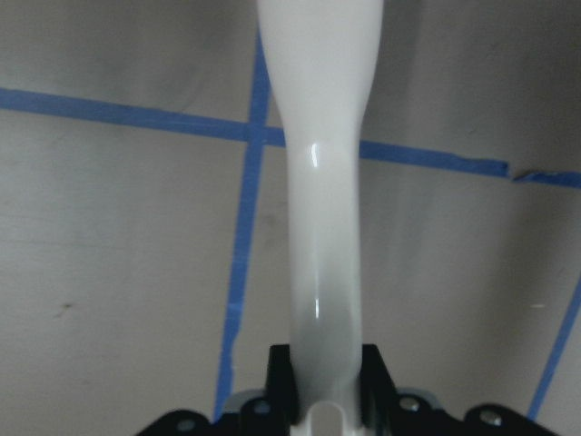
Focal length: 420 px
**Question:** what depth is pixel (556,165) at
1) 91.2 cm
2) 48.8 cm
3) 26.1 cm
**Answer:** 3) 26.1 cm

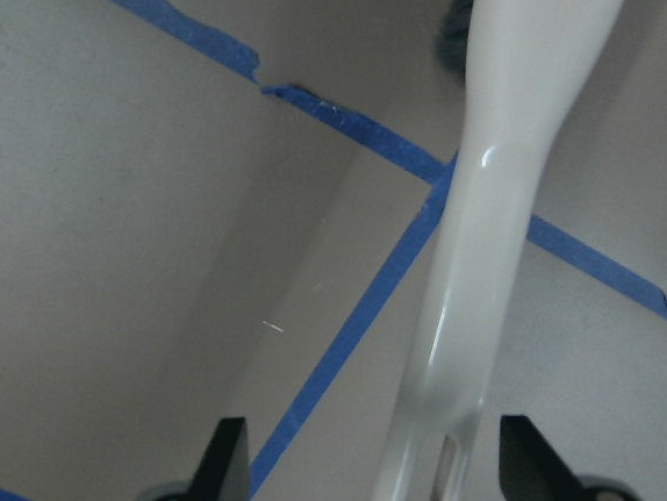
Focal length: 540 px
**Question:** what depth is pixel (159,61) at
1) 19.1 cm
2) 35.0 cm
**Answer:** 1) 19.1 cm

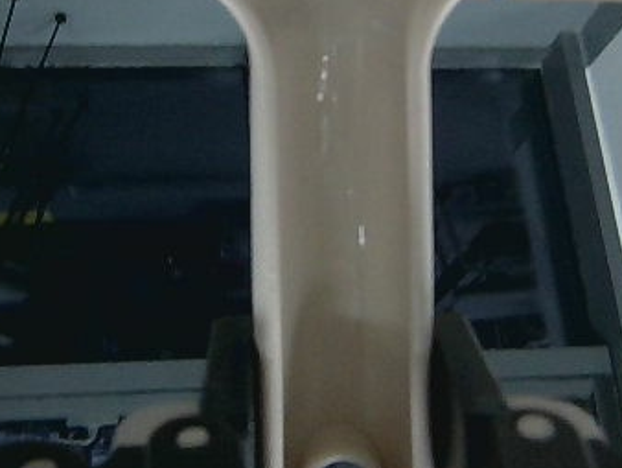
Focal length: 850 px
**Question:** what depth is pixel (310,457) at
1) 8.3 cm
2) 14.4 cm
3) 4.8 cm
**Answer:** 2) 14.4 cm

